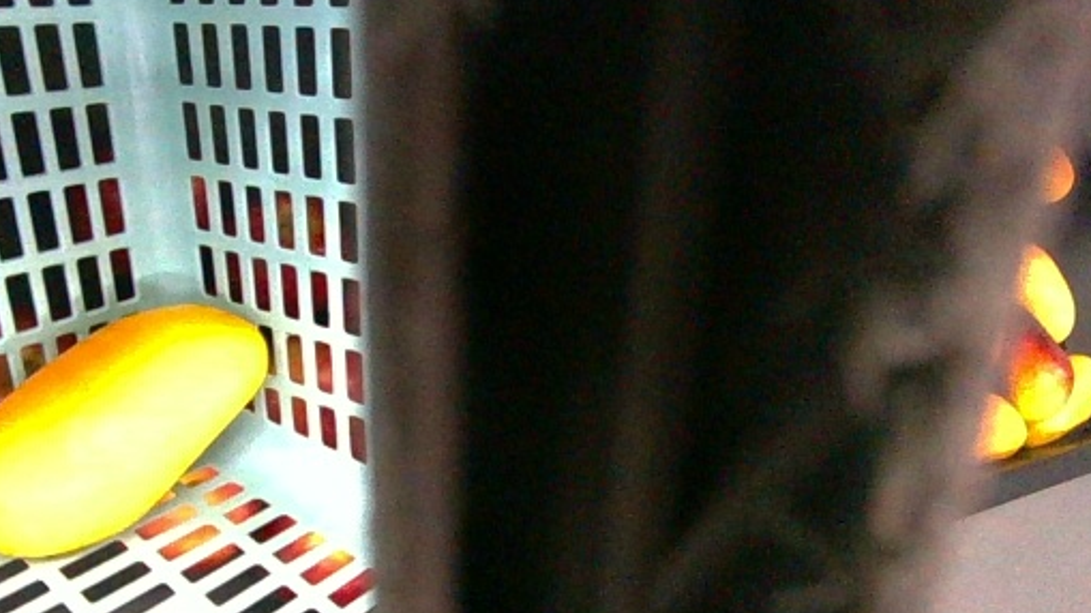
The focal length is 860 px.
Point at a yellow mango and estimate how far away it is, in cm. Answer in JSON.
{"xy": [76, 457], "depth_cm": 26.4}
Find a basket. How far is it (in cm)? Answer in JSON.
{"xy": [56, 78], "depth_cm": 28.5}
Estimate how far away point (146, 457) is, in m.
0.282
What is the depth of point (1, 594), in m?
0.276
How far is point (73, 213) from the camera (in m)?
0.304
